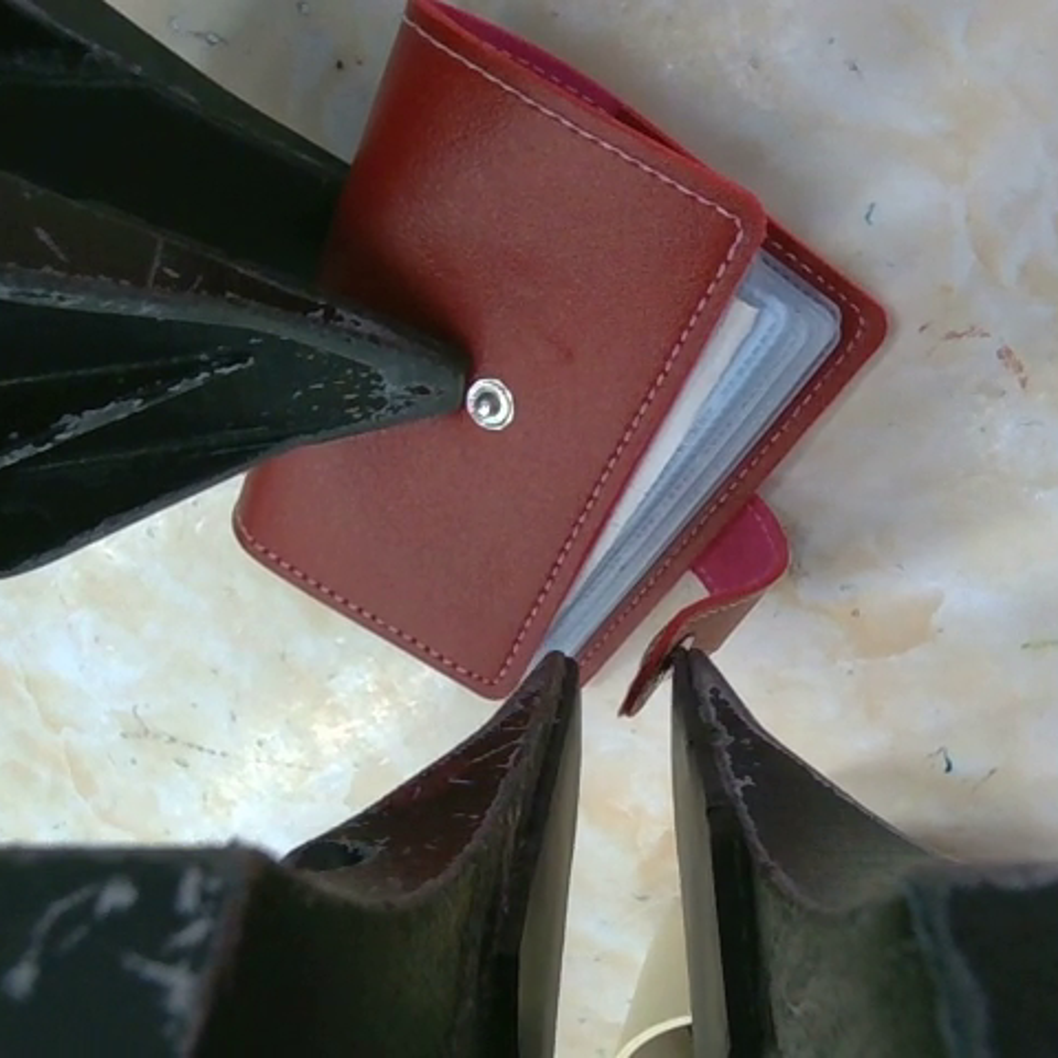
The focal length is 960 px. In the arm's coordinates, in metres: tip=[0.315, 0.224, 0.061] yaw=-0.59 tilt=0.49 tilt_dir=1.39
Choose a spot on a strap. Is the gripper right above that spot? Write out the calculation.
Strap: at (743, 560)
Going straight down, the gripper lands at: (661, 582)
Gap right in the image ≈ 0.014 m
Gap up in the image ≈ 0.003 m
Image right, in the arm's axes = (cos(yaw), sin(yaw)) = (cos(-0.59), sin(-0.59)) = (0.831, -0.556)
Image up, in the arm's axes = (-sin(yaw), cos(yaw)) = (0.556, 0.831)
Move = gap right × image right + gap up × image up = 0.014 × (0.831, -0.556) + 0.003 × (0.556, 0.831) = (0.013, -0.005) m
Target = tip + move = (0.315, 0.224) + (0.013, -0.005) = (0.328, 0.219) m
Length of the move = √(0.013² + (-0.005)²) = 0.014 m
Lined up (within 0.02 m)? 0.014 < 0.02, so yes
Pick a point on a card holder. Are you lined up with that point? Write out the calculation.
Card holder: at (543, 236)
Going straight down, the gripper lands at: (661, 582)
Gap right in the image ≈ -0.016 m
Gap up in the image ≈ 0.062 m
Image right, in the arm's axes = (cos(yaw), sin(yaw)) = (cos(-0.59), sin(-0.59)) = (0.831, -0.556)
Image up, in the arm's axes = (-sin(yaw), cos(yaw)) = (0.556, 0.831)
Move = gap right × image right + gap up × image up = -0.016 × (0.831, -0.556) + 0.062 × (0.556, 0.831) = (0.021, 0.060) m
Target = tip + move = (0.315, 0.224) + (0.021, 0.060) = (0.336, 0.284) m
Length of the move = √(0.021² + 0.060²) = 0.064 m
Lined up (within 0.02 m)? 0.064 ≥ 0.02, so no
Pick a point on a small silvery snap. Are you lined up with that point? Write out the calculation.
Small silvery snap: at (490, 402)
Going straight down, the gripper lands at: (661, 582)
Gap right in the image ≈ -0.028 m
Gap up in the image ≈ 0.036 m
Image right, in the arm's axes = (cos(yaw), sin(yaw)) = (cos(-0.59), sin(-0.59)) = (0.831, -0.556)
Image up, in the arm's axes = (-sin(yaw), cos(yaw)) = (0.556, 0.831)
Move = gap right × image right + gap up × image up = -0.028 × (0.831, -0.556) + 0.036 × (0.556, 0.831) = (-0.003, 0.045) m
Target = tip + move = (0.315, 0.224) + (-0.003, 0.045) = (0.312, 0.269) m
Length of the move = √((-0.003)² + 0.045²) = 0.045 m
Lined up (within 0.02 m)? 0.045 ≥ 0.02, so no
